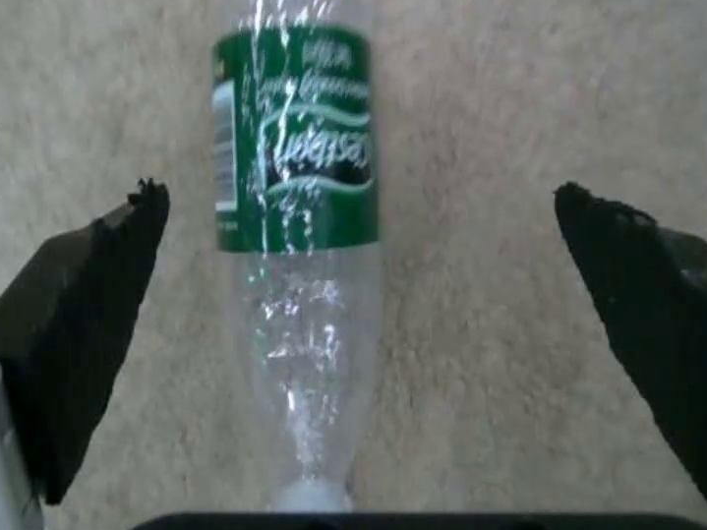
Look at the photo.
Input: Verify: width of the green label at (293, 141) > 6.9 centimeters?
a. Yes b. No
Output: b. No
